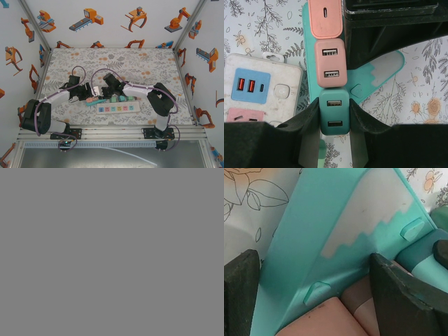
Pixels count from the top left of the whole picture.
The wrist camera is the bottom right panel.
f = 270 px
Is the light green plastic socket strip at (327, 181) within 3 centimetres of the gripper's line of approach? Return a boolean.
False
